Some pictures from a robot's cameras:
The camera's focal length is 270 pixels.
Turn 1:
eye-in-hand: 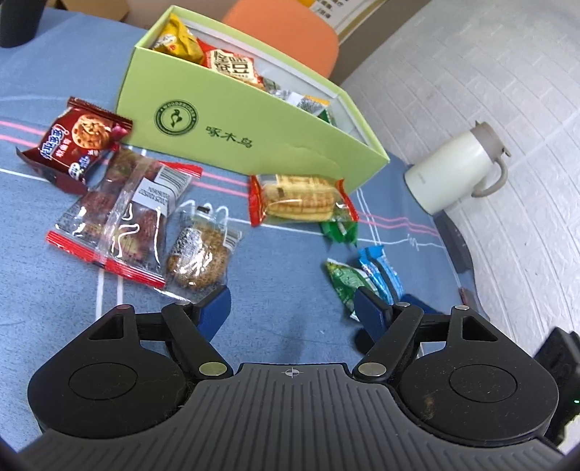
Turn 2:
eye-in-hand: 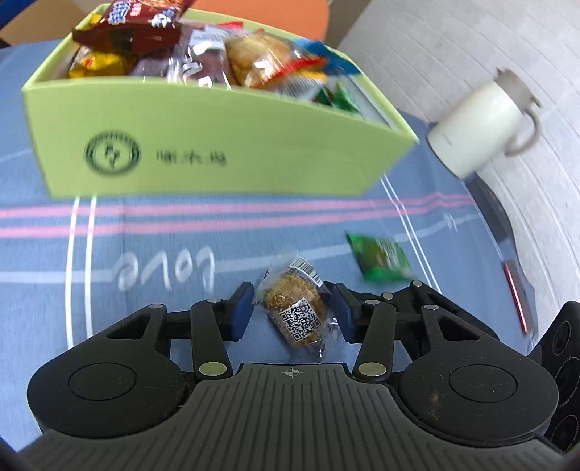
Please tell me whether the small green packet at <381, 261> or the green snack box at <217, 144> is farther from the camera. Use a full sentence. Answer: Between the small green packet at <381, 261> and the green snack box at <217, 144>, the object deeper in the scene is the small green packet.
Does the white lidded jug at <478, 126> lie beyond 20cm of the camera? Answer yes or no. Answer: Yes
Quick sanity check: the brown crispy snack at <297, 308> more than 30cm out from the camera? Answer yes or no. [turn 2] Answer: No
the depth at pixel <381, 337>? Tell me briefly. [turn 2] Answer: The photo places pixel <381, 337> at a depth of 7.6cm.
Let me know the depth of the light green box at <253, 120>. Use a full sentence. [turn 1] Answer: From where the picture was taken, the light green box at <253, 120> is about 21.3cm away.
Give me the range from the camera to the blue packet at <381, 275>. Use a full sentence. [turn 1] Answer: Looking through the camera, the blue packet at <381, 275> is about 28.1cm away.
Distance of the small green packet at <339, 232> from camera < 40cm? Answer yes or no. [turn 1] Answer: Yes
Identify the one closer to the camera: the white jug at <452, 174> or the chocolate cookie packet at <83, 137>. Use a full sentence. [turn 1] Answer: Of the white jug at <452, 174> and the chocolate cookie packet at <83, 137>, the one in front from the camera's view is the chocolate cookie packet.
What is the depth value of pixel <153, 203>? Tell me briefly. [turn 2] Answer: The estimated depth of pixel <153, 203> from the camera is 16.8cm.
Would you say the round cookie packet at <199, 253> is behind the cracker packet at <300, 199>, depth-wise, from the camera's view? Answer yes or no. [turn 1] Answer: No
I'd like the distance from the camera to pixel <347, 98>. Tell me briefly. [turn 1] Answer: The camera is separated from pixel <347, 98> by 36.8cm.
